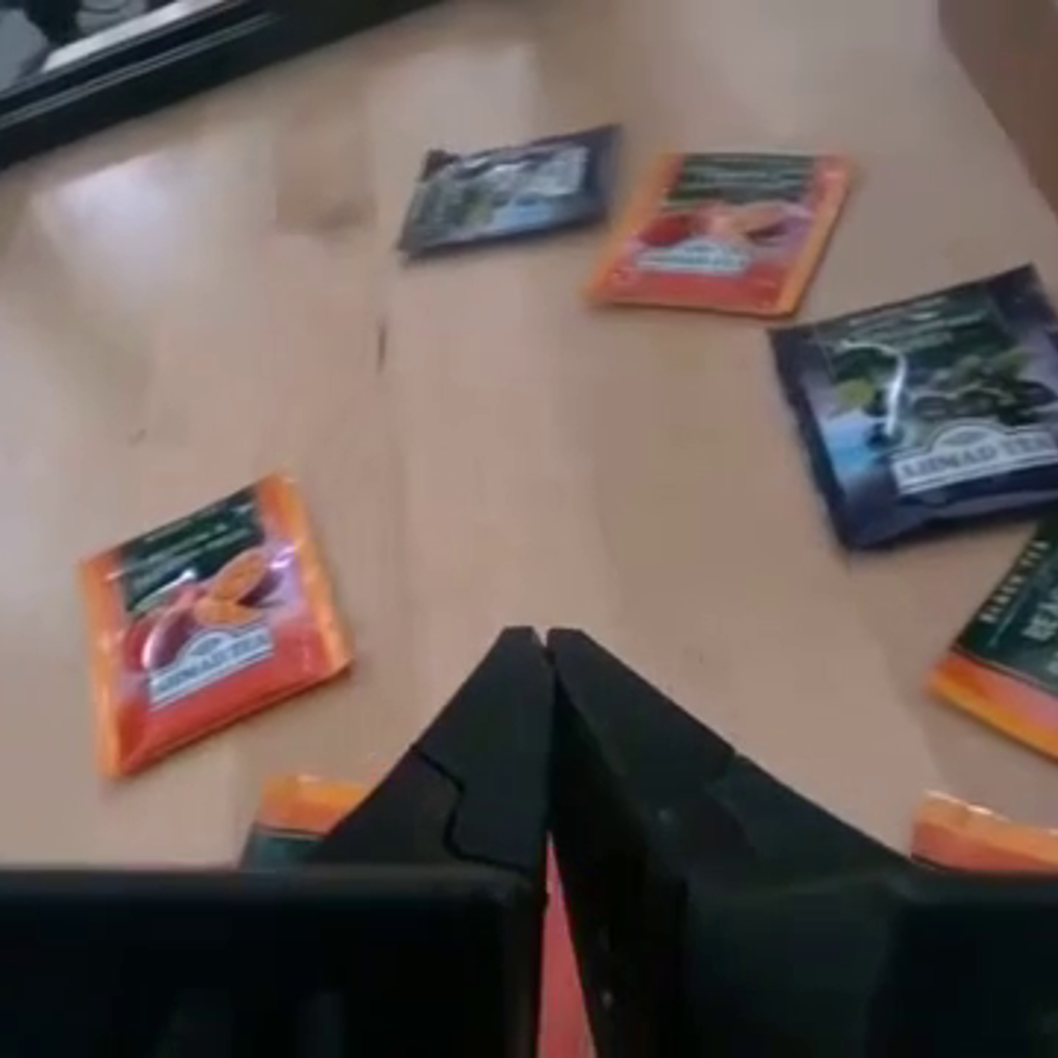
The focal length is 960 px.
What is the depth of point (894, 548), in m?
0.20
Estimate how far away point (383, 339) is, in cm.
31.6
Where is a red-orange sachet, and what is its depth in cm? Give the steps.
Position in the image: (213, 627)
Edges: (93, 674), (322, 568)
Size in the image = √((322 − 93)² + (674 − 568)²) = 252 px
True size ≈ 6.5 cm
Depth = focal length × true size / size in the image = 960 × 6.5 / 252 = 24.8 cm
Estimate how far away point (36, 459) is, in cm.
33.3
